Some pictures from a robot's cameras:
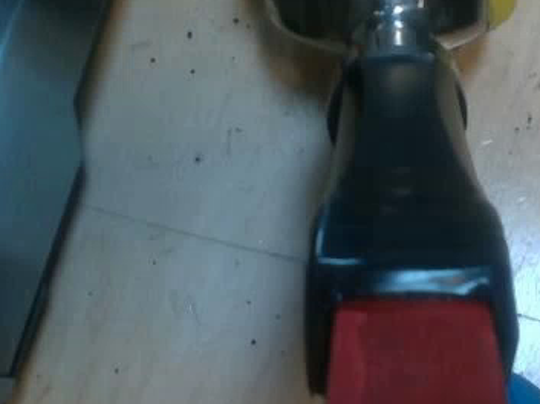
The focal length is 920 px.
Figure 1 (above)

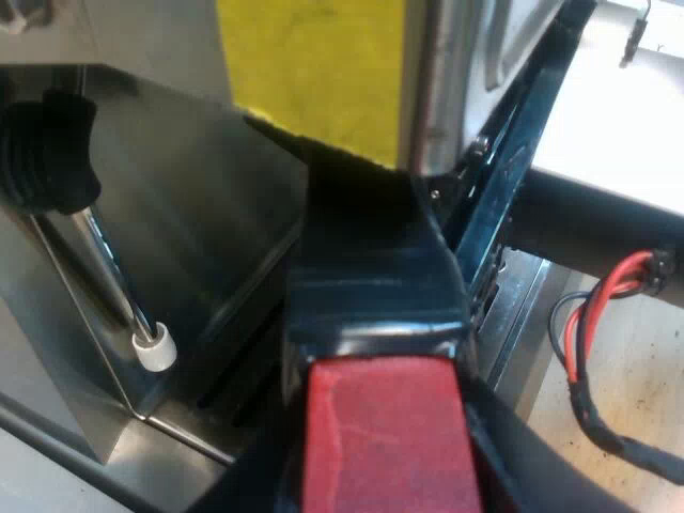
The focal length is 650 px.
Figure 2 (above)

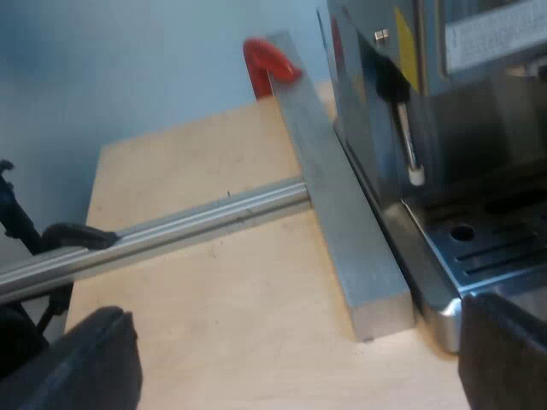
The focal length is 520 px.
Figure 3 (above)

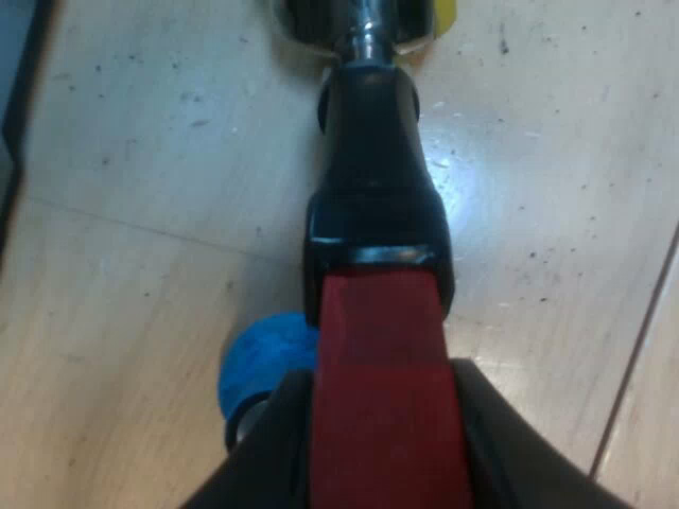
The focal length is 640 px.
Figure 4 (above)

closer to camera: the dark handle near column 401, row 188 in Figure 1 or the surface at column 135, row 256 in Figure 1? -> dark handle near column 401, row 188 in Figure 1
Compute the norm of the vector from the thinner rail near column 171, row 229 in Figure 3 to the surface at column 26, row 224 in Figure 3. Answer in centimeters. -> 30.1
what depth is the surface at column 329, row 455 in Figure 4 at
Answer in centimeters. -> 8.8
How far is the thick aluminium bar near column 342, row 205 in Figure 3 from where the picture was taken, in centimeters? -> 50.0
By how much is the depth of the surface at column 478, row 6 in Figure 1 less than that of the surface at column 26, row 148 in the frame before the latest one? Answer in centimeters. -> 74.3
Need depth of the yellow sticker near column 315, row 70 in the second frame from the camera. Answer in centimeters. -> 7.9
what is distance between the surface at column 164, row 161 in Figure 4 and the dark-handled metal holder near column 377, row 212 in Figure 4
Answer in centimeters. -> 12.9
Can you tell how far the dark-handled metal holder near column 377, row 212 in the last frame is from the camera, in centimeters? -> 12.6
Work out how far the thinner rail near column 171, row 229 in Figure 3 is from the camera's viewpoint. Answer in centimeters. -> 57.5
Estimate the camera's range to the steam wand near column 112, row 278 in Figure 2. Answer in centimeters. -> 19.8
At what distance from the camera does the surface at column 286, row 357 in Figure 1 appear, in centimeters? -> 22.9
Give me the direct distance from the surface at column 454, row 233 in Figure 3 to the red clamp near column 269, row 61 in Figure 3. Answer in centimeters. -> 39.7
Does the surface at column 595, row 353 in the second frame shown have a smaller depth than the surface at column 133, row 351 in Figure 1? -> no
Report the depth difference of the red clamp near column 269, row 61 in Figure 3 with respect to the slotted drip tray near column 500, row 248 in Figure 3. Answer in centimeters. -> 30.9
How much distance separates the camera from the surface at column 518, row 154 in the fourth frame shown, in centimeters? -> 23.1
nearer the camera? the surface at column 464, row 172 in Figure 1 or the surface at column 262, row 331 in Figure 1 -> surface at column 464, row 172 in Figure 1
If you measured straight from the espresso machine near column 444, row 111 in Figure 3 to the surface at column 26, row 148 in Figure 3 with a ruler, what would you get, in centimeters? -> 78.1
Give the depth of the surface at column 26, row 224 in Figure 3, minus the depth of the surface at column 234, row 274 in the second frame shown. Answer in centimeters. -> 47.8
